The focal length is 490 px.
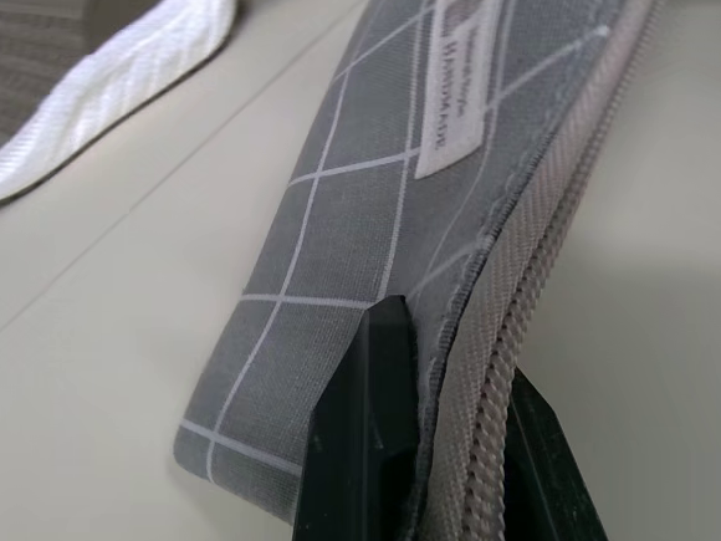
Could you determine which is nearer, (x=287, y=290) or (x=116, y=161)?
(x=287, y=290)

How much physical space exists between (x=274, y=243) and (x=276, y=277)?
17mm

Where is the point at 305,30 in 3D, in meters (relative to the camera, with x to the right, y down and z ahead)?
(-0.031, -0.135, 0.275)

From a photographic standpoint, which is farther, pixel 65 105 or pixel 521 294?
pixel 65 105

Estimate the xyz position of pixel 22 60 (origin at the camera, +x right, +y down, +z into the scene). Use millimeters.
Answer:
(-194, -121, 283)

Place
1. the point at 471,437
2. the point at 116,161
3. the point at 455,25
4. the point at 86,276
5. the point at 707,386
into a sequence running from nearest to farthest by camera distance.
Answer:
the point at 471,437 < the point at 707,386 < the point at 455,25 < the point at 86,276 < the point at 116,161

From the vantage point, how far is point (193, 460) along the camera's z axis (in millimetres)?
121

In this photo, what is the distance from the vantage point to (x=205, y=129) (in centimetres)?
25.7

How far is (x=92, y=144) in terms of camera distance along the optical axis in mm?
317

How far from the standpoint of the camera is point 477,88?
0.326ft

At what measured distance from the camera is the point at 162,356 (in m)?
0.157

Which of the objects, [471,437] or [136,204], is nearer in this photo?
[471,437]

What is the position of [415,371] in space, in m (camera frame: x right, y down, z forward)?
(0.008, 0.014, 0.068)

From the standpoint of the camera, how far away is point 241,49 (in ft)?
0.982

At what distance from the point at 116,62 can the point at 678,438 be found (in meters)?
0.327

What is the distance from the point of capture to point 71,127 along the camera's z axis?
11.94 inches

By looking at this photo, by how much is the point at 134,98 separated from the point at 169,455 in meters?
0.256

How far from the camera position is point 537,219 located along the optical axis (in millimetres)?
70

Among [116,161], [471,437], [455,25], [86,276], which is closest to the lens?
[471,437]

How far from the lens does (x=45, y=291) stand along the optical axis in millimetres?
233

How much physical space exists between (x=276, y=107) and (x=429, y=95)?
0.457ft

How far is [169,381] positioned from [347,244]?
69 millimetres

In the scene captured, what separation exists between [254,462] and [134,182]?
0.198m
